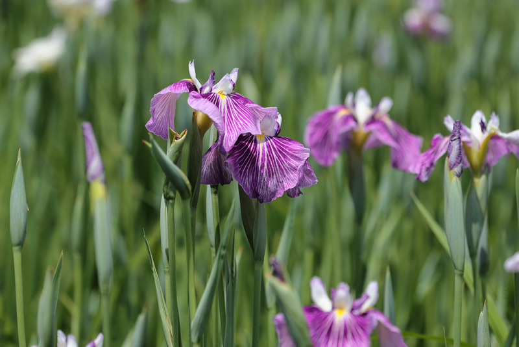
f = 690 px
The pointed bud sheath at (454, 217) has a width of 0.015 meters.
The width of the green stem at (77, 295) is 0.010 meters.
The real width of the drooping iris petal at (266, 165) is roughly 0.060 meters.
